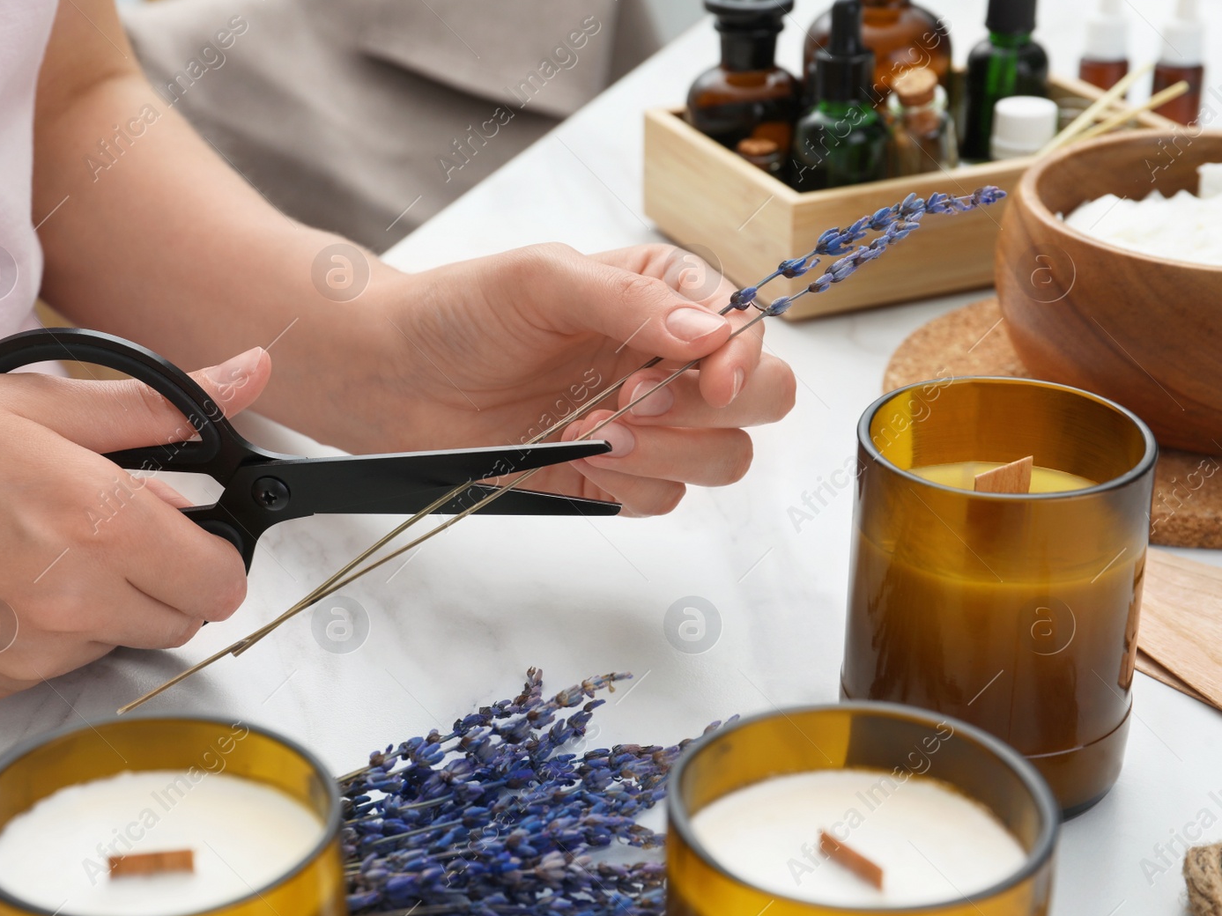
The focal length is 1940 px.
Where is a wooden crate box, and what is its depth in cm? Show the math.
Position in the image: (796, 218)
Opposite edges: (644, 205), (1173, 125)
Apparent size = √((1173 − 644)² + (205 − 125)²) = 535 px
Physical size ≈ 20.3 cm
Depth = focal length × physical size / apparent size = 1940 × 20.3 / 535 = 73.6 cm
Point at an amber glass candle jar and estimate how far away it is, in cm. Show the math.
Position in the image: (1003, 569)
Opposite edges: (965, 379), (1066, 814)
Apparent size = √((1066 − 965)² + (814 − 379)²) = 447 px
Physical size ≈ 10.7 cm
Depth = focal length × physical size / apparent size = 1940 × 10.7 / 447 = 46.4 cm
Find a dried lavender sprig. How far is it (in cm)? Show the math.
Position in the image: (743, 299)
Opposite edges: (122, 707), (989, 186)
Apparent size = √((989 − 122)² + (707 − 186)²) = 1011 px
Physical size ≈ 27.0 cm
Depth = focal length × physical size / apparent size = 1940 × 27.0 / 1011 = 51.8 cm
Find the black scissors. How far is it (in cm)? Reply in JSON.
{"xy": [289, 476], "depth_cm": 51.9}
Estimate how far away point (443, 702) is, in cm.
53.2
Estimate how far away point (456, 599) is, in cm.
58.0
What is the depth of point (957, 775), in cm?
39.0
